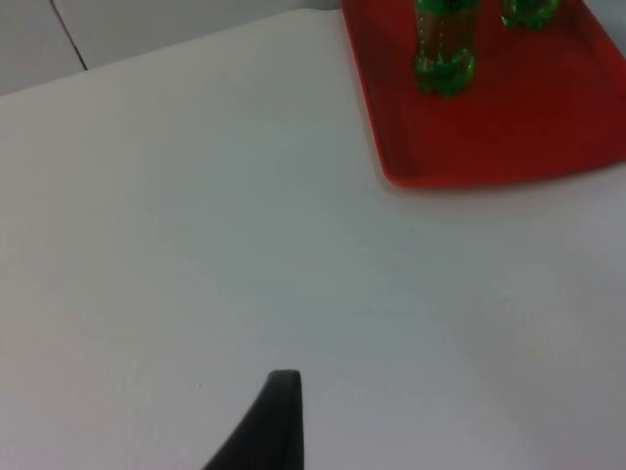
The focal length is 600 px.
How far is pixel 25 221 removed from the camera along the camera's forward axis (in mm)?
578

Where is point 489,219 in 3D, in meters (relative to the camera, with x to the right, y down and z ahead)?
(0.146, -0.022, 0.510)

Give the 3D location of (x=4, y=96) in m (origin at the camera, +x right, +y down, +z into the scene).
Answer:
(-0.369, -0.177, 0.715)

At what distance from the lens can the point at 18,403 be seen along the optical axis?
457mm

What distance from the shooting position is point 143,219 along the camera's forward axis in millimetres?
560

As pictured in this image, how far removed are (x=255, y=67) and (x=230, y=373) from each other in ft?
1.256

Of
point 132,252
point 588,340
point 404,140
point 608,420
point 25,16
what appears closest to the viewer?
point 608,420

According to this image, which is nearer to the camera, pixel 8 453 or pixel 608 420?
pixel 608 420

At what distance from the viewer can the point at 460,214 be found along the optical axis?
0.516 metres

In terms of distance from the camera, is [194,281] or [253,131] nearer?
[194,281]

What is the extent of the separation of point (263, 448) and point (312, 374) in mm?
362

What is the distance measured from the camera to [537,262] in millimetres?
477

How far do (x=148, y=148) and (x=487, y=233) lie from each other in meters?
0.352

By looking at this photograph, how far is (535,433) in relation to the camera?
39.6cm

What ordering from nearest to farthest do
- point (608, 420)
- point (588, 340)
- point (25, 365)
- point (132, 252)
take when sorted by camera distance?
point (608, 420)
point (588, 340)
point (25, 365)
point (132, 252)

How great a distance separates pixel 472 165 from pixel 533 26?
0.728 ft

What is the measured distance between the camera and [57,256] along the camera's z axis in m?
0.546

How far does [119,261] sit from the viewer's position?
532mm

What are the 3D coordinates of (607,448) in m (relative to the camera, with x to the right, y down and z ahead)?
(0.185, 0.129, 0.384)

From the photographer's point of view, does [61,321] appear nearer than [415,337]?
No

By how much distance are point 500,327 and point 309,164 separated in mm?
240

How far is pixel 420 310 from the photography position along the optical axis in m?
0.463

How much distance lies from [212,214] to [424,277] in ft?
0.665
